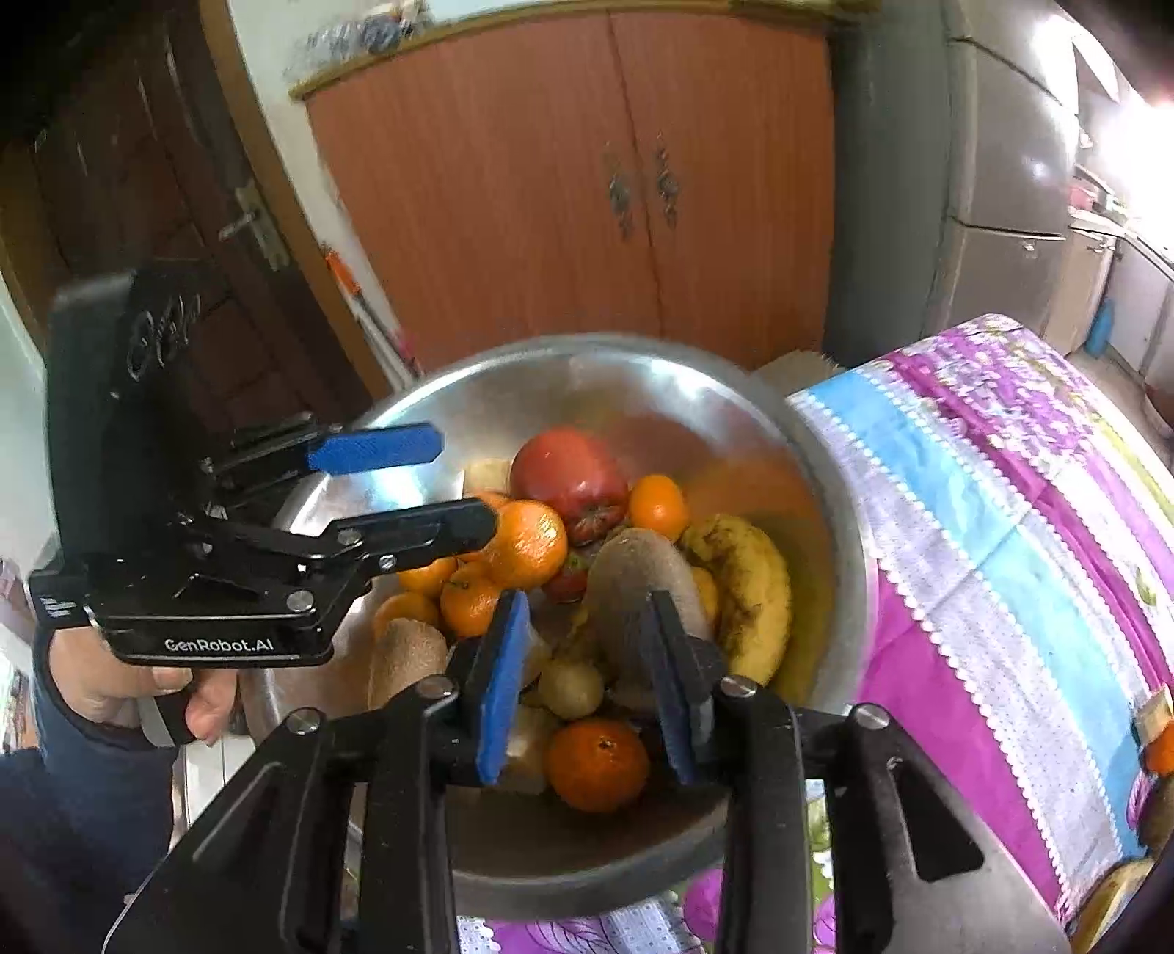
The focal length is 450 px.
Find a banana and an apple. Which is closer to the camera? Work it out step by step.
Banana: pixel (748, 568), depth ≈ 17.4 cm
Apple: pixel (564, 468), depth ≈ 22.9 cm
Comparison: 17.4 < 22.9
Closer to the camera: banana
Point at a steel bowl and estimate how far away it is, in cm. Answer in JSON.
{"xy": [674, 409], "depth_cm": 24.6}
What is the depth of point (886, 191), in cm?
55.3
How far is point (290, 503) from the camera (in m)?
0.224
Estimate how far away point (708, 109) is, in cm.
48.0
